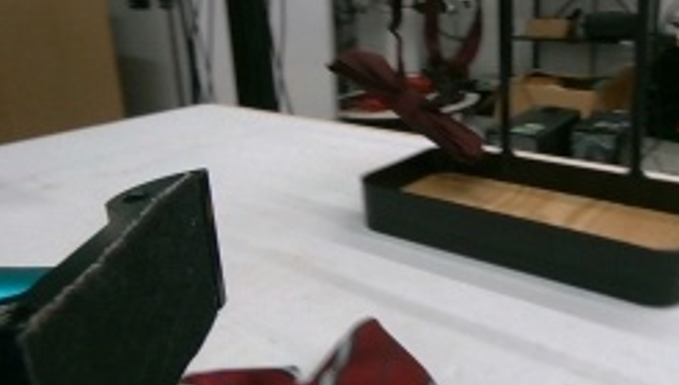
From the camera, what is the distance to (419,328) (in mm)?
266

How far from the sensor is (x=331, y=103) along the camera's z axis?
2729 mm

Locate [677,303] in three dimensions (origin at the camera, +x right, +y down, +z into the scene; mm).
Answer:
(156, 52, 257)

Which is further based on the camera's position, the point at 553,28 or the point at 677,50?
the point at 553,28

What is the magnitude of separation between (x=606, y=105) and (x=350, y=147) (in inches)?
85.62

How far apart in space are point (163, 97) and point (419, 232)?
2.164 meters

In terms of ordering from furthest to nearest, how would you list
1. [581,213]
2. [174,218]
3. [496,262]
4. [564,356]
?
[581,213]
[496,262]
[564,356]
[174,218]

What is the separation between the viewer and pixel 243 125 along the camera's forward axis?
66.6 centimetres

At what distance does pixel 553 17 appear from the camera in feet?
9.944

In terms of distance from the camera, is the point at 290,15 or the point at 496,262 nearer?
the point at 496,262

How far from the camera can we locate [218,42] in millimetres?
1851

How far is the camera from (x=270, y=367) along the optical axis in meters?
0.242

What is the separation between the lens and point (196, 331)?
9.0 cm

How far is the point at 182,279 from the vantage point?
0.283ft

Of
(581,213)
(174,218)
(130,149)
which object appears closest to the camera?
(174,218)

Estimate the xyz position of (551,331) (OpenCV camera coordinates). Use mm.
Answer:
(93, 61, 253)

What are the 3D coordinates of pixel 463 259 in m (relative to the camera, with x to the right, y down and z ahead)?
(0.068, 0.037, 0.324)

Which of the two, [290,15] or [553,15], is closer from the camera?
[290,15]

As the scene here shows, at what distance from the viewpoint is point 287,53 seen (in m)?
2.474

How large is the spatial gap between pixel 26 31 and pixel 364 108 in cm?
153.4

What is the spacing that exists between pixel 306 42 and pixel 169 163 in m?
2.084

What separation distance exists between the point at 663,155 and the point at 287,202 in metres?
2.459

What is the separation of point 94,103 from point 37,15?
0.989 feet
